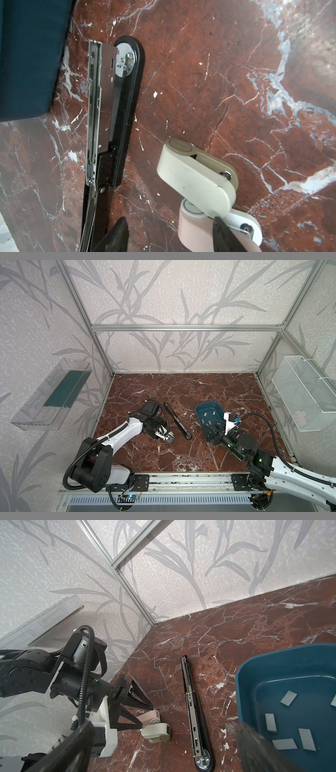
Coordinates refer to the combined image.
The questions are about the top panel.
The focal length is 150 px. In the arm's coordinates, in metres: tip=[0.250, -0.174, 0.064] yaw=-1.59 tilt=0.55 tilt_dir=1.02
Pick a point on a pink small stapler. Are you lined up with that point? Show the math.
Pink small stapler: at (196, 235)
Where the gripper would land: (198, 183)
Error right in the picture ≈ 0.009 m
Error up in the picture ≈ -0.023 m
Picture right, in the arm's axes = (cos(yaw), sin(yaw)) = (cos(-1.59), sin(-1.59)) = (-0.019, -1.000)
Picture up, in the arm's axes = (-sin(yaw), cos(yaw)) = (1.000, -0.019)
Move = error right × picture right + error up × picture up = 0.009 × (-0.019, -1.000) + (-0.023) × (1.000, -0.019) = (-0.023, -0.009) m
Goal = tip + move = (0.250, -0.174) + (-0.023, -0.009) = (0.227, -0.183) m
Length of the move = √((-0.023)² + (-0.009)²) = 0.025 m
Lined up (within 0.02 m)? 0.025 ≥ 0.02, so no
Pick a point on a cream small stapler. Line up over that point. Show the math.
Cream small stapler: at (194, 176)
Where the gripper would land: (198, 183)
Error right in the picture ≈ 0.009 m (measured in the arm's xy plane; from this camera angle, the point appears left of the landing spot)
Error up in the picture ≈ 0.023 m
Picture right, in the arm's axes = (cos(yaw), sin(yaw)) = (cos(-1.59), sin(-1.59)) = (-0.019, -1.000)
Picture up, in the arm's axes = (-sin(yaw), cos(yaw)) = (1.000, -0.019)
Move = error right × picture right + error up × picture up = 0.009 × (-0.019, -1.000) + 0.023 × (1.000, -0.019) = (0.023, -0.009) m
Goal = tip + move = (0.250, -0.174) + (0.023, -0.009) = (0.273, -0.183) m
Length of the move = √(0.023² + (-0.009)²) = 0.025 m
Lined up already (within 0.02 m)? 0.025 ≥ 0.02, so no
